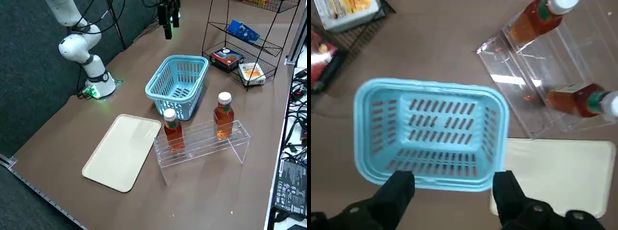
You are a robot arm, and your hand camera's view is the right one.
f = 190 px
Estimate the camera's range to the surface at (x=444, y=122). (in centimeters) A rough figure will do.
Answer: Around 57cm.
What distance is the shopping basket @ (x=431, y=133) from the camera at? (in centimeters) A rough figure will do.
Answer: It's 57cm away.
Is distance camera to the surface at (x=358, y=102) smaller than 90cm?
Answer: yes
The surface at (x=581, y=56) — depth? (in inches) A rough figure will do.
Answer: Close to 21in.
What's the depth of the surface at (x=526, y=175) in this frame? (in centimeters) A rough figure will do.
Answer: It's about 60cm away.
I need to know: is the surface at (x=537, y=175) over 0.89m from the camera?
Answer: no
